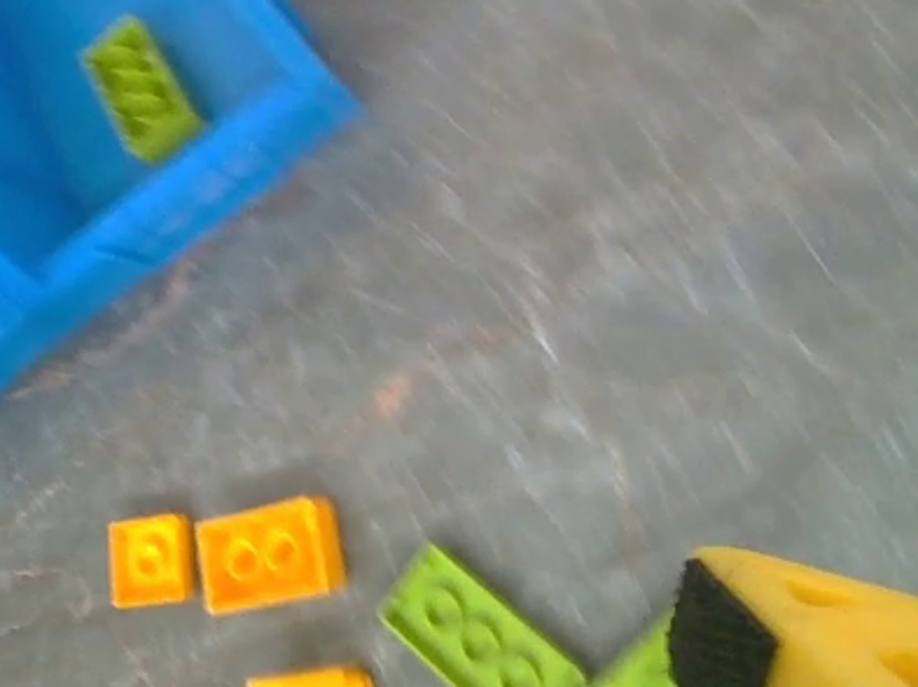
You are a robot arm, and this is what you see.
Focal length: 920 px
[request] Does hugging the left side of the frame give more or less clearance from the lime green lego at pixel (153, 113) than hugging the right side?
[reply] Less.
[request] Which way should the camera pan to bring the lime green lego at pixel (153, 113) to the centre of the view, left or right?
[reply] Left.
